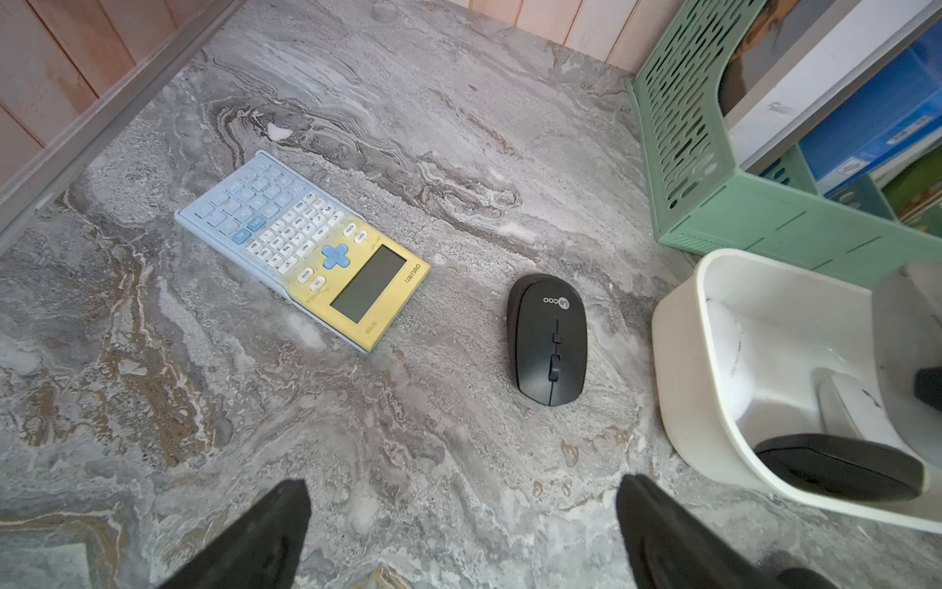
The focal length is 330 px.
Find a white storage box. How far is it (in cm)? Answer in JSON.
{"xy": [760, 326], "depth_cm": 31.1}
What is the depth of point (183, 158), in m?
0.26
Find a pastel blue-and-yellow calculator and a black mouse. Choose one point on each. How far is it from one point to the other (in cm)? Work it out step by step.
Pastel blue-and-yellow calculator: pixel (266, 217), depth ≈ 23.6 cm
Black mouse: pixel (547, 340), depth ≈ 23.2 cm
Difference in the image plane ≈ 21.5 cm
Depth difference = 23.6 - 23.2 = 0.4 cm
Distance = sqrt(difference in the image plane^2 + depth difference^2) = sqrt(21.5^2 + 0.4^2) = 21.5 cm
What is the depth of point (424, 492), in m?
0.20
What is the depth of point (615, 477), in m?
0.23
